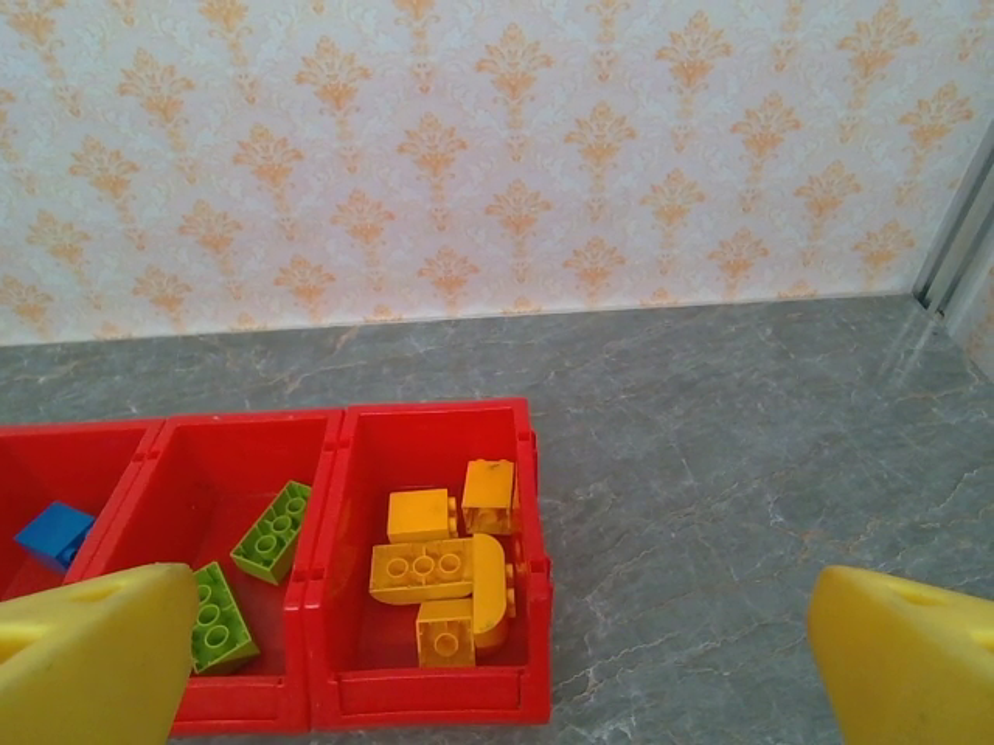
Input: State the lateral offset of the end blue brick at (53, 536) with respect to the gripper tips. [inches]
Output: left: 11.5
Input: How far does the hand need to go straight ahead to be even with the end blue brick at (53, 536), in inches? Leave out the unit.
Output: 9.2
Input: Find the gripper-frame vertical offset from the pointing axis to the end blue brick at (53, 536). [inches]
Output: down: 7.7
